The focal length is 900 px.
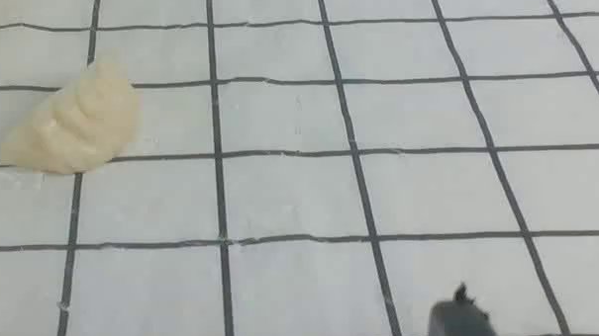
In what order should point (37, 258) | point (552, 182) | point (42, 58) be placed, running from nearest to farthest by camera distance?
point (37, 258)
point (552, 182)
point (42, 58)

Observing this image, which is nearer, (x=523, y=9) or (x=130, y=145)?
(x=130, y=145)

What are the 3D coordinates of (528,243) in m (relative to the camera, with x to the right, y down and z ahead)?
(0.069, 0.023, 0.281)

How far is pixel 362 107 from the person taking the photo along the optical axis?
324 mm

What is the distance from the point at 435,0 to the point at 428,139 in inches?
3.33

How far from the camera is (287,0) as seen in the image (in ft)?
1.22

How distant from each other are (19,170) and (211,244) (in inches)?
2.90

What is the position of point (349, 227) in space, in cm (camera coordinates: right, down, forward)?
(1.6, 1.9, 28.3)

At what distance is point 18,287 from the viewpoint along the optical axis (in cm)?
26.1

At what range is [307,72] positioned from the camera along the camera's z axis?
0.34 meters

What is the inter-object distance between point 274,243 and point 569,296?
86 mm

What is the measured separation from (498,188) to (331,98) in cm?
6.8

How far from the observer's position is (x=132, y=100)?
0.31 m

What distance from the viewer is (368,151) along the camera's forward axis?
0.31 metres

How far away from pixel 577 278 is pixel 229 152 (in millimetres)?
116

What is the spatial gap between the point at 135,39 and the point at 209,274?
123mm

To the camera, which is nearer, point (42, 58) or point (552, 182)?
point (552, 182)

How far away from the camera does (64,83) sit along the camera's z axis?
32.9 centimetres

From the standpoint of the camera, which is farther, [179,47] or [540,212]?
[179,47]

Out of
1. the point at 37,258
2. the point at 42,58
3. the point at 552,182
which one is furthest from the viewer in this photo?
the point at 42,58

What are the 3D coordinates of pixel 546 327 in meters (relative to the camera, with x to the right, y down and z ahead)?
(0.068, 0.044, 0.259)

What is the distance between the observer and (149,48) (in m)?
0.34

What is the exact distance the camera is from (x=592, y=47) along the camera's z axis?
35.0cm
